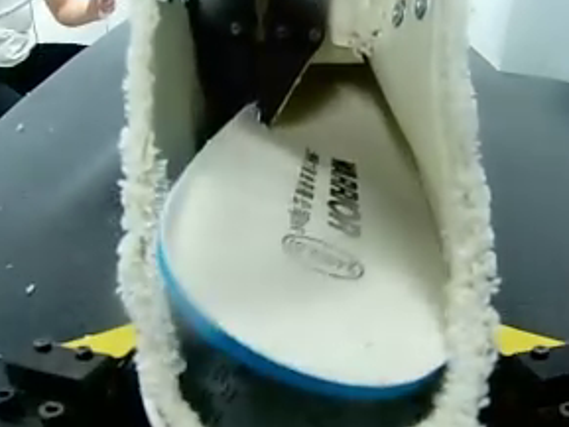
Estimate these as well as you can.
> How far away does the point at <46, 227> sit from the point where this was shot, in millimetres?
154
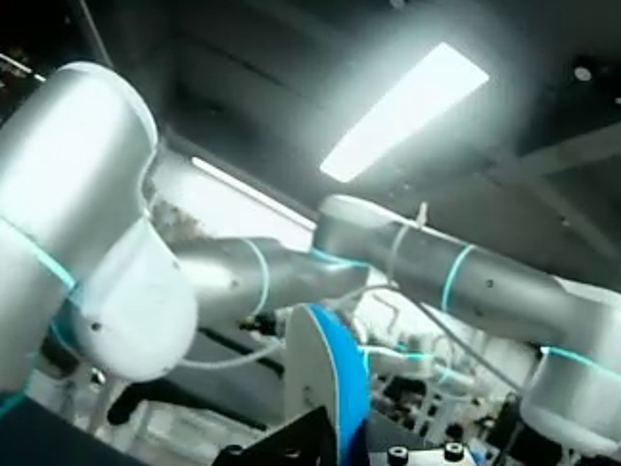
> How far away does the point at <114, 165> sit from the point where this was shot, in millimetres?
207
